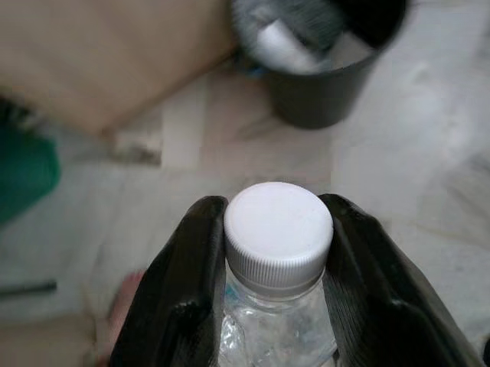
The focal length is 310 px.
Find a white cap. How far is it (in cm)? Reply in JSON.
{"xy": [278, 225], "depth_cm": 8.2}
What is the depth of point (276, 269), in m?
0.075
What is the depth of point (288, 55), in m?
0.586
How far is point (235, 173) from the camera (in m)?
0.809
